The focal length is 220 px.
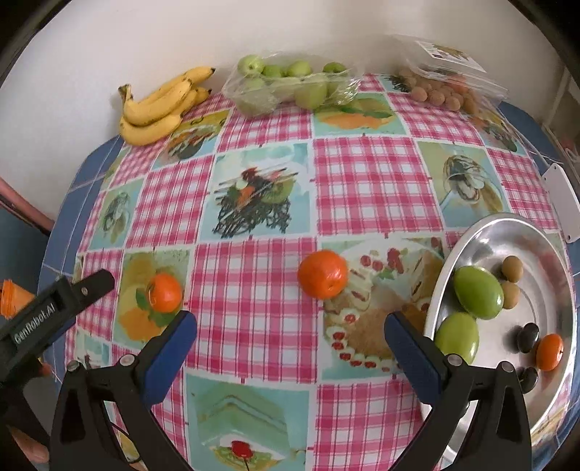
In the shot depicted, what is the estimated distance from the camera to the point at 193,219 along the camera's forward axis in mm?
224

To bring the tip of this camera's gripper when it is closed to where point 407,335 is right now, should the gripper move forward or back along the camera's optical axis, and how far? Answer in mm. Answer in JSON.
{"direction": "back", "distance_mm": 48}

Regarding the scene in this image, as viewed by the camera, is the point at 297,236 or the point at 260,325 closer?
the point at 260,325

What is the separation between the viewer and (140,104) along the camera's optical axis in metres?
0.28

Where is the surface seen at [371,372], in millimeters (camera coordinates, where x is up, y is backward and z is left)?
(-94, -142, -63)

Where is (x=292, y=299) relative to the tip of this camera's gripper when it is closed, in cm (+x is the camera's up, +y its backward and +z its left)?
(-0.4, -4.6, -0.2)

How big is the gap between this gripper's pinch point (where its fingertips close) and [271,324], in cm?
5.1

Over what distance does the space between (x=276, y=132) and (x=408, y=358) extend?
0.26 m

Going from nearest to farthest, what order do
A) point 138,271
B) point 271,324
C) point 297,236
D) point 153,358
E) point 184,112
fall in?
1. point 153,358
2. point 271,324
3. point 297,236
4. point 138,271
5. point 184,112

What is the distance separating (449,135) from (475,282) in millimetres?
200

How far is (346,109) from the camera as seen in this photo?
0.25 metres

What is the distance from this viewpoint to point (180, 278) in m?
0.20

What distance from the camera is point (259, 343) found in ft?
0.55

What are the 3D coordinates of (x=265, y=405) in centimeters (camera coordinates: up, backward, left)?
(-12.6, -14.6, 1.9)

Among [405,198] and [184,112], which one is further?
[184,112]

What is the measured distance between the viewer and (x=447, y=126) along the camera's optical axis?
0.21 m

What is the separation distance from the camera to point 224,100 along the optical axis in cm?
31.5

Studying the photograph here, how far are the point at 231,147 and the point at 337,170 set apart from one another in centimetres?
13.7

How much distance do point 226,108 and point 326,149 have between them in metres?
0.21

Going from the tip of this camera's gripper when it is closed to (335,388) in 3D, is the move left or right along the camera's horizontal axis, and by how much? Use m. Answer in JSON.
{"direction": "right", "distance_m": 0.034}

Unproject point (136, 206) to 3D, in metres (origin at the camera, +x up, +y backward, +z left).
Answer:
(0.060, -0.258, 0.215)

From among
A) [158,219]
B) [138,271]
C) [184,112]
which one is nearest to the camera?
[138,271]

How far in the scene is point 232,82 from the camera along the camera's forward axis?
0.24 meters

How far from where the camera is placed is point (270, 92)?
0.720 ft

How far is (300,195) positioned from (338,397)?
7.13 inches
